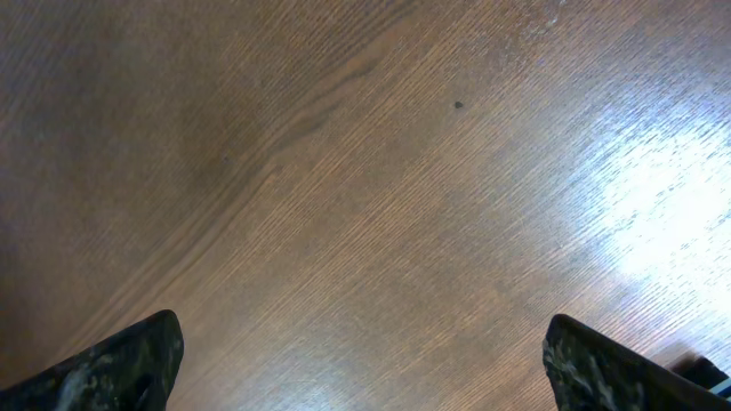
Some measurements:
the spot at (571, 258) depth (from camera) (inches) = 10.5
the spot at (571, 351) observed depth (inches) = 3.3
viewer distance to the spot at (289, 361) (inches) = 12.2
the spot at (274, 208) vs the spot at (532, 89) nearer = spot at (532, 89)
